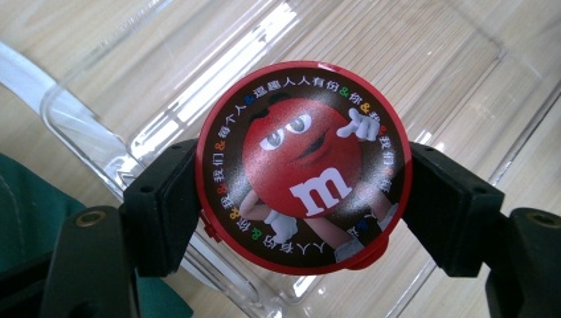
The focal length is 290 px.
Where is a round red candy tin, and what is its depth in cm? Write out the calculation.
Pixel: (304, 153)
Opposite edges: (196, 167), (410, 167)
Apparent size = 410 − 196 = 214 px
True size ≈ 5.8 cm
Distance = focal length × true size / apparent size = 290 × 5.8 / 214 = 7.9 cm
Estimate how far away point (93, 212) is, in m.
0.07
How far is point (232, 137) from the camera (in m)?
0.08
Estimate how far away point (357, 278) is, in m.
0.19
